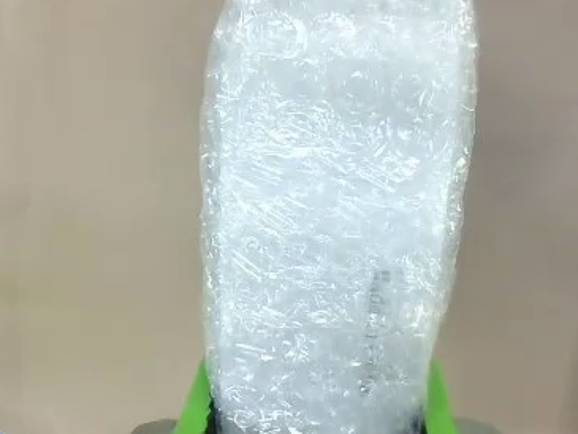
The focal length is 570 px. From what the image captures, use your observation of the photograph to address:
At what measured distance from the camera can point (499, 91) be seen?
1.301 ft

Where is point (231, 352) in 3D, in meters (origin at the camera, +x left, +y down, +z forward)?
(0.012, 0.028, 0.116)

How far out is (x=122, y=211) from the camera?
1.543 feet

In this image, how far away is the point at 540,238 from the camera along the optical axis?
0.399 meters

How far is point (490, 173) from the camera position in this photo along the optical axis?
1.325ft

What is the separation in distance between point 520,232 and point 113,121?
33.9 centimetres

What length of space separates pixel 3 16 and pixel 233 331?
19.69 inches

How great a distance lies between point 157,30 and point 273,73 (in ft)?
1.258

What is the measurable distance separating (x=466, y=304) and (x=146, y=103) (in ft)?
0.987

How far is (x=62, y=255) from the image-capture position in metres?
0.488

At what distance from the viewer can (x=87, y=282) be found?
48.5cm

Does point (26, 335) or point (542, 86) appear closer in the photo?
point (542, 86)

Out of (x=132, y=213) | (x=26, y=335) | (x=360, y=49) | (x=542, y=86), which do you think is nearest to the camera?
(x=360, y=49)

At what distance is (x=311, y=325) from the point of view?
0.111 m

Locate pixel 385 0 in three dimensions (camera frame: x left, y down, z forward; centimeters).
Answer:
(-1.8, -3.9, 9.8)

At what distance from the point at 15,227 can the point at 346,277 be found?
1.552 feet

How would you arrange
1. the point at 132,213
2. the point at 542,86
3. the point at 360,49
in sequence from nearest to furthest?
the point at 360,49
the point at 542,86
the point at 132,213

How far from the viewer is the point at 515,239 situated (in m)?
0.404

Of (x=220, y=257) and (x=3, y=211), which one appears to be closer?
(x=220, y=257)

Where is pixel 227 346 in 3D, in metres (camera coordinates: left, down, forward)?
(0.013, 0.027, 0.116)

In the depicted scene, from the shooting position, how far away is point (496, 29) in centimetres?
39.2

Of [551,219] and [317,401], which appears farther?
[551,219]

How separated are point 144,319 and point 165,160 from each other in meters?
0.136
